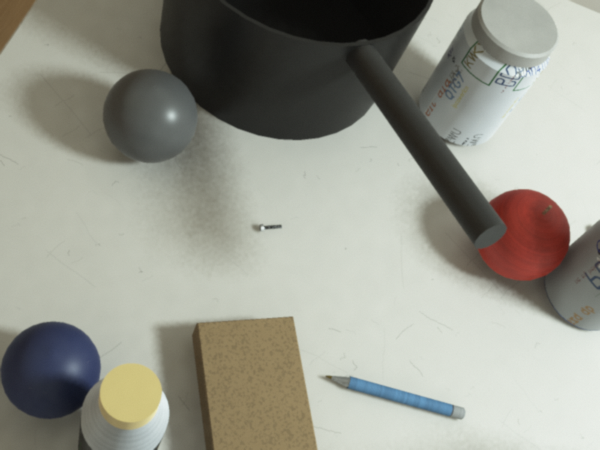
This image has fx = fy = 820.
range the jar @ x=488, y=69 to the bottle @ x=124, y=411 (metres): 0.372
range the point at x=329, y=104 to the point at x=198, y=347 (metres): 0.211
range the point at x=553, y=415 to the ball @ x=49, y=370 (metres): 0.351
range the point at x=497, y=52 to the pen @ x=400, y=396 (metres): 0.258
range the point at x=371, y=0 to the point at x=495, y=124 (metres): 0.158
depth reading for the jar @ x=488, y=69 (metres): 0.609
